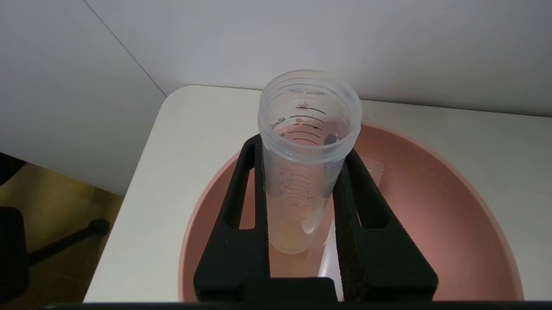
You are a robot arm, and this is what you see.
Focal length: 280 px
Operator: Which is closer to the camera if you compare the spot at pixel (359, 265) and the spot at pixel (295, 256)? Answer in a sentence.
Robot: That would be the spot at pixel (359, 265).
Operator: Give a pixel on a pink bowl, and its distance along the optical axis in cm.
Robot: (453, 193), 14 cm
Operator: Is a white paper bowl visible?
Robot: no
